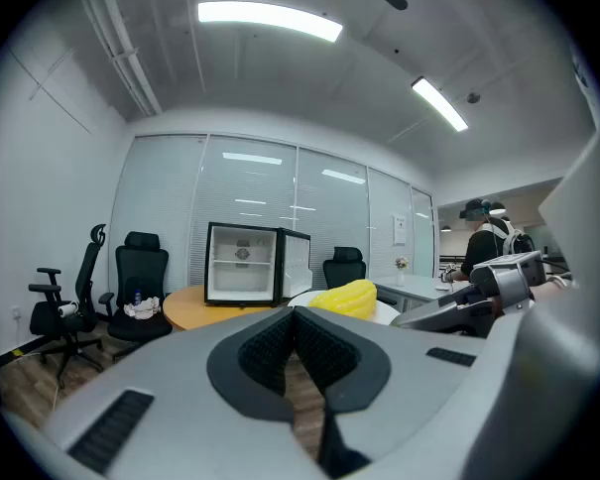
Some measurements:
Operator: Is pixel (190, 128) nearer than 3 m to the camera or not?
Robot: yes
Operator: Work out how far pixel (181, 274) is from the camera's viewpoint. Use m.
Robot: 1.19
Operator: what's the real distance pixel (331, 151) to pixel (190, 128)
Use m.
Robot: 1.78
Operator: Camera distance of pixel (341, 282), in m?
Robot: 1.42
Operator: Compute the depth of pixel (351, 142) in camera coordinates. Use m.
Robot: 1.91
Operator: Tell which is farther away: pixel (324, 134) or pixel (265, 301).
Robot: pixel (324, 134)
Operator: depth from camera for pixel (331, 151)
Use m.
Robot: 1.78
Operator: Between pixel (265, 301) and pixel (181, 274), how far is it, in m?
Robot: 1.01
